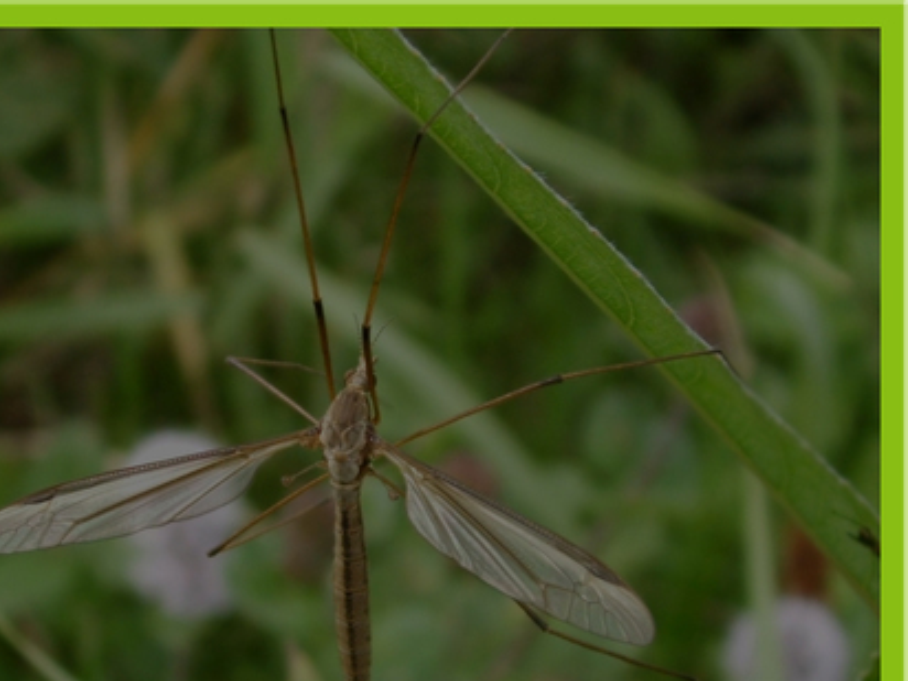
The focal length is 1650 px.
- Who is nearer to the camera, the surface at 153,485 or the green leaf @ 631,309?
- The green leaf @ 631,309
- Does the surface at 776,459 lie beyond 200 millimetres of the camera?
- No
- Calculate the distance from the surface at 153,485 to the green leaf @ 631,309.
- 46 millimetres
